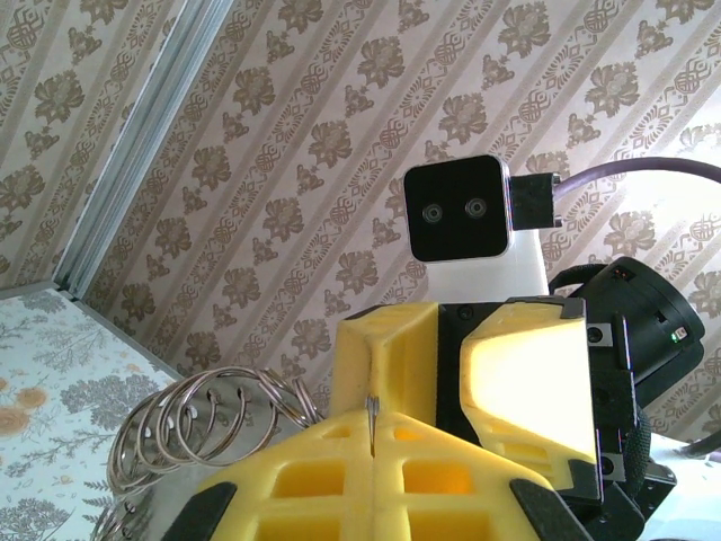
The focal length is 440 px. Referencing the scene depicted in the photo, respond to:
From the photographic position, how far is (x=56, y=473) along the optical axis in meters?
0.459

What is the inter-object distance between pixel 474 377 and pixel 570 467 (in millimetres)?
36

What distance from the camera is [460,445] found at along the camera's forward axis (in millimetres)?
74

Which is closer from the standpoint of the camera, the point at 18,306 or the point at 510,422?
the point at 510,422

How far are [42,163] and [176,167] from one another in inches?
6.99

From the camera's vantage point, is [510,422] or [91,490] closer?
[510,422]

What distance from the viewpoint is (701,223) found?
1.925 ft

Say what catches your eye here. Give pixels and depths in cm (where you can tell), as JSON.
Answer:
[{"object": "keyring", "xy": [169, 428]}, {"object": "wallpaper", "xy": [282, 169], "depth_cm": 67.0}]

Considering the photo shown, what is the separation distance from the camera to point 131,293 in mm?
755

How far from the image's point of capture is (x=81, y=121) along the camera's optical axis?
0.590 metres

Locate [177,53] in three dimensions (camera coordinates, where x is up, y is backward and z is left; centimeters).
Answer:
(32.1, -64.2, 27.6)

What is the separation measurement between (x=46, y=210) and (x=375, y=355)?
28.13 inches

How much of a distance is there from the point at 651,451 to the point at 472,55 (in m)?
0.520

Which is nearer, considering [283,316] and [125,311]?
[283,316]

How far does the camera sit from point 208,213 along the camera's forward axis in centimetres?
70.3

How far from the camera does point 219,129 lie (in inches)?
26.58

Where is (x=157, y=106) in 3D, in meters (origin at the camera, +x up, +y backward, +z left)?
(0.252, -0.666, 0.317)

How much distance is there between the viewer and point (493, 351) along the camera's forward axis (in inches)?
3.73
